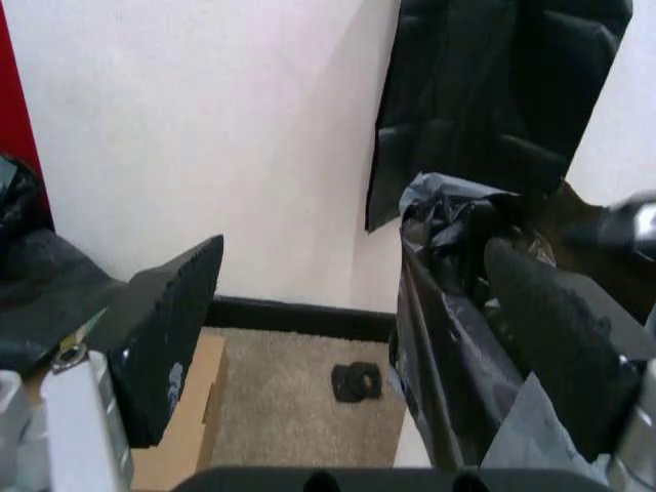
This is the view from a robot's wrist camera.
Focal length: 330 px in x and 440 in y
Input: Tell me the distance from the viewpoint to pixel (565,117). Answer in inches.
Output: 16.7 in
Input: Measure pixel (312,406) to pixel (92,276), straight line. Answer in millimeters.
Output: 378 mm
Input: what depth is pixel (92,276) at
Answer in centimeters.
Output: 51.0 cm
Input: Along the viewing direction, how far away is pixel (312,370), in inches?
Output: 22.7 in
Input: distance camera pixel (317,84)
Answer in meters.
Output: 0.460 m
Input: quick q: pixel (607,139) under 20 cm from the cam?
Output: No
